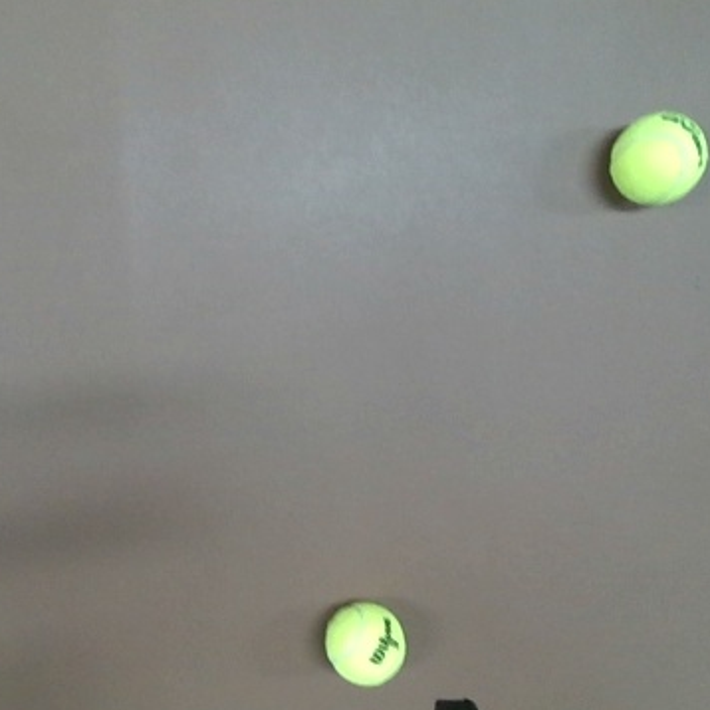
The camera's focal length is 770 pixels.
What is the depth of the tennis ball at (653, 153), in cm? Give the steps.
Actual size ~ 6.5 cm
Edges: (627, 127), (689, 189)
Apparent size = sqrt((689 - 627)**2 + (189 - 127)**2) = 88 px
Distance from the camera = focal length * actual size / apparent size = 770 * 6.5 / 88 = 56.9 cm
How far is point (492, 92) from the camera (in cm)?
59.6
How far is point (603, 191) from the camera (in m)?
0.618
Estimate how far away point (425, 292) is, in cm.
63.0
